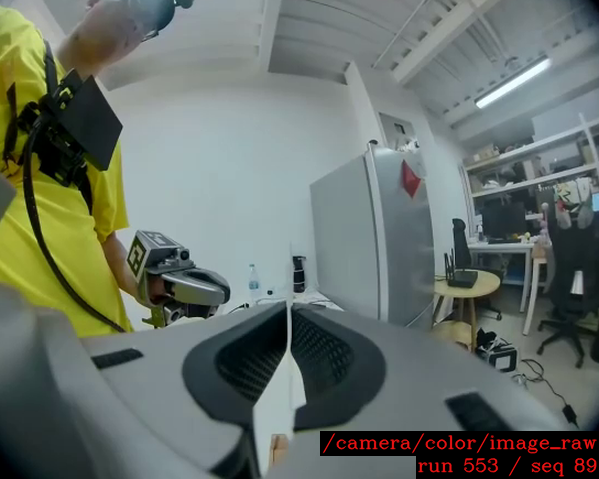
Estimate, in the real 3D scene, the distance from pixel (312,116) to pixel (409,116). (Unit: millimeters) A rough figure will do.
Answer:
approx. 1113 millimetres
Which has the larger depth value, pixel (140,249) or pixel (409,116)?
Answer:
pixel (409,116)
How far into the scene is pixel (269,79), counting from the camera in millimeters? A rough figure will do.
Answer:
approx. 1160 millimetres
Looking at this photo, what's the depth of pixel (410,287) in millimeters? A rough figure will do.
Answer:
approx. 724 millimetres
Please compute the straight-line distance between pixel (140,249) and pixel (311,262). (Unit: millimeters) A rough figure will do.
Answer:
approx. 1096 millimetres
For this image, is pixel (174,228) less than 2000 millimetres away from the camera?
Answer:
yes
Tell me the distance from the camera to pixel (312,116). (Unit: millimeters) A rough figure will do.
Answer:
approx. 1263 millimetres
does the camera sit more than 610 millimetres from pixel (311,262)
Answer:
yes
